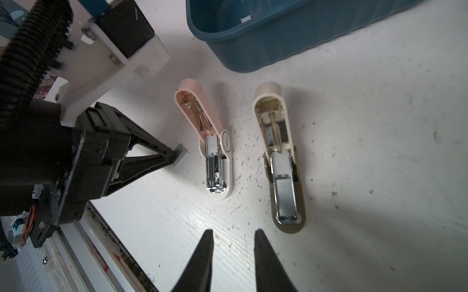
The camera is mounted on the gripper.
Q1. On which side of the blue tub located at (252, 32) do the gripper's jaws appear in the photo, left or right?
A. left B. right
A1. A

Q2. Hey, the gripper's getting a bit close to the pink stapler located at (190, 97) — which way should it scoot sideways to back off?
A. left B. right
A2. B

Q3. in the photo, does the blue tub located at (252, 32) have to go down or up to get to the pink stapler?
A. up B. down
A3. B

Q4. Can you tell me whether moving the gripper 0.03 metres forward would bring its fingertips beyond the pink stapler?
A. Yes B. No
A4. B

